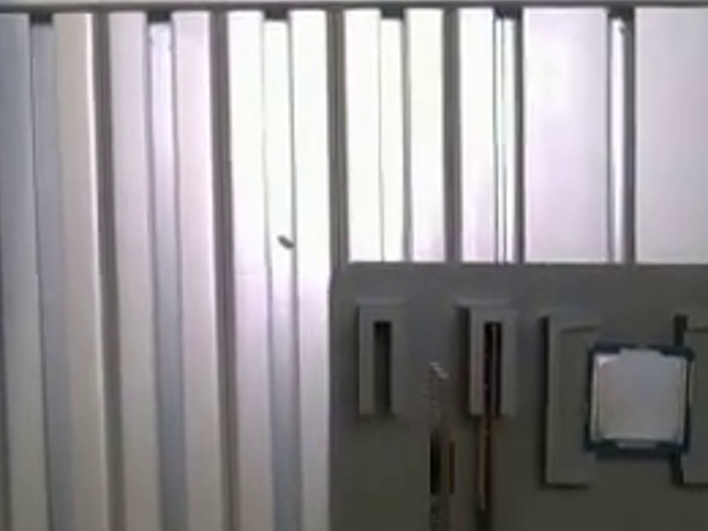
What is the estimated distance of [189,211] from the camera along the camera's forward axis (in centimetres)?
37.4

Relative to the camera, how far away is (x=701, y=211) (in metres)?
0.38

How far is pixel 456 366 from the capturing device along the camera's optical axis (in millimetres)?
366

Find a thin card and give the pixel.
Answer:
(439, 499)

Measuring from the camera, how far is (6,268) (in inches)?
14.61

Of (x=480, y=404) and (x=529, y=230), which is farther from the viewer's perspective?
(x=529, y=230)

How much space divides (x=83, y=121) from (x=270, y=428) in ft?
0.41

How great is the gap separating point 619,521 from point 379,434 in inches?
3.53

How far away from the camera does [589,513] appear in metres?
0.37

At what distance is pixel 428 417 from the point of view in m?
0.37

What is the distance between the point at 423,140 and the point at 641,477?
5.50 inches

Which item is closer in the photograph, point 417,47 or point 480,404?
point 480,404

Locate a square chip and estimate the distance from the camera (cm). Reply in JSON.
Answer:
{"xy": [638, 398], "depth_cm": 35.9}

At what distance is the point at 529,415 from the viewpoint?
1.202 feet

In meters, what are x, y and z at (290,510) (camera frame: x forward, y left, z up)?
(0.373, 0.023, -0.086)

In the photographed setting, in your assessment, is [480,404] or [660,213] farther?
[660,213]

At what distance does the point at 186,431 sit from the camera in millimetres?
372

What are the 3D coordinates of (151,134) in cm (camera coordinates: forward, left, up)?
(37.6, 7.0, 4.4)

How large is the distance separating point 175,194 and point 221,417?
0.258 ft
